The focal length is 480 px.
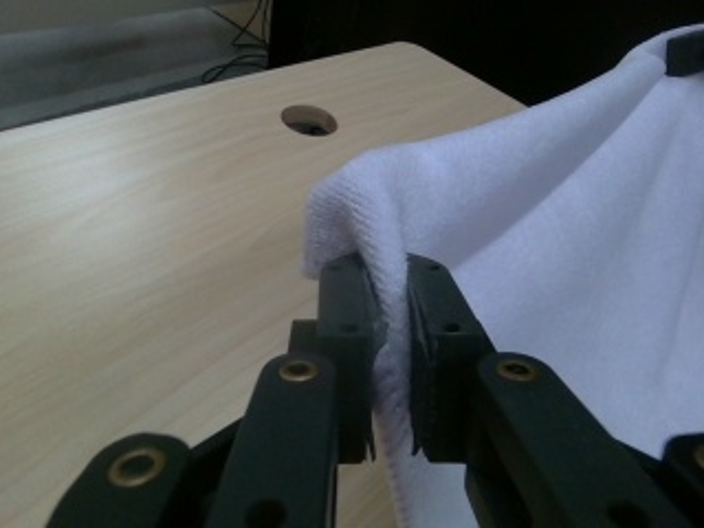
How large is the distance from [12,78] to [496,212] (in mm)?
1648

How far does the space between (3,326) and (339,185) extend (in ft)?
0.650

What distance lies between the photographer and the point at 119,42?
1.587 metres

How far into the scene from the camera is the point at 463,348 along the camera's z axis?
78 mm

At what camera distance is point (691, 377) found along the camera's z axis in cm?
27.3

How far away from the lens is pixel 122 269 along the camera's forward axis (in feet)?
0.850

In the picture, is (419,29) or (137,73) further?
(137,73)

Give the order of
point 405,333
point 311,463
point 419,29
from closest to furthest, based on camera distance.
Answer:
point 311,463, point 405,333, point 419,29

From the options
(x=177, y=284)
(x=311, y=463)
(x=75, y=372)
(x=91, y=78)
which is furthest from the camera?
(x=91, y=78)

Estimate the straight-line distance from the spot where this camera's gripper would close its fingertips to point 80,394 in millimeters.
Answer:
167

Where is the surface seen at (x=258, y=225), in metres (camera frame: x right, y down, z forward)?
(-0.061, -0.025, 0.308)

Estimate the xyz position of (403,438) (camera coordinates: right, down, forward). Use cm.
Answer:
(1.0, 3.5, 9.6)

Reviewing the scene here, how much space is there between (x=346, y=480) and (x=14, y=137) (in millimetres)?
303

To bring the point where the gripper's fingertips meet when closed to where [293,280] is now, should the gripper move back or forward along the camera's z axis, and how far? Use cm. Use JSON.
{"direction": "forward", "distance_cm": 16.9}

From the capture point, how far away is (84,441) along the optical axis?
0.644 feet

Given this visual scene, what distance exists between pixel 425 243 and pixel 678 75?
0.822 feet

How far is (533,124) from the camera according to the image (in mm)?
199

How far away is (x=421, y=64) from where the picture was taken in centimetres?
54.1

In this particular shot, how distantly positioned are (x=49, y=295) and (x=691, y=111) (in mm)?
377

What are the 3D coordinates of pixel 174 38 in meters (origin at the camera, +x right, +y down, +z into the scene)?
(-0.642, -0.817, 1.698)

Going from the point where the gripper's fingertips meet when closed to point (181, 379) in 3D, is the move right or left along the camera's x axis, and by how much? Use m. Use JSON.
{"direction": "left", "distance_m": 0.087}

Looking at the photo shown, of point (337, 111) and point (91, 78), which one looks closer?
point (337, 111)

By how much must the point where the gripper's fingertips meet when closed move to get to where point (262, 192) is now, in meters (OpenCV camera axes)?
(-0.068, -0.057, 0.217)

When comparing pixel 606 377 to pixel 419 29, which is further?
pixel 419 29

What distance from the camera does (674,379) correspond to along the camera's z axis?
0.880ft

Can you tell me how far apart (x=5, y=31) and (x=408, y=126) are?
46.40 inches

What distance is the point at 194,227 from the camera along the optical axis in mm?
293
